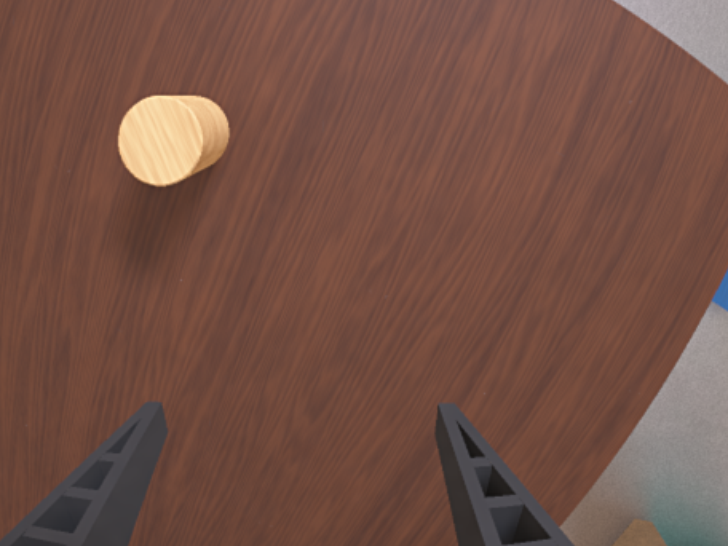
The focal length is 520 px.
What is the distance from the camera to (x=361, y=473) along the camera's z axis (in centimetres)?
35.0

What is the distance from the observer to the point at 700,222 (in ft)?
0.99

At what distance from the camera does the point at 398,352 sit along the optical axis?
319mm

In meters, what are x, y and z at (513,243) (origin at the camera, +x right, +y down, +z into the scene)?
(0.088, -0.017, 0.300)

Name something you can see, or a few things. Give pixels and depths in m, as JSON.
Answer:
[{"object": "cylinder", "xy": [171, 138], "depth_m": 0.216}]

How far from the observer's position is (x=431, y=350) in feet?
1.05

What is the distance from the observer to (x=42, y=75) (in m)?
0.25

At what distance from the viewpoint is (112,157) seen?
273mm

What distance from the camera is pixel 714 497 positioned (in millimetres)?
1576

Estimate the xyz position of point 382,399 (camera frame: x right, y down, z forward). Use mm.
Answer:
(12, 82, 330)

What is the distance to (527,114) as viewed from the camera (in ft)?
0.91

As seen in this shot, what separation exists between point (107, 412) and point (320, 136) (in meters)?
0.24
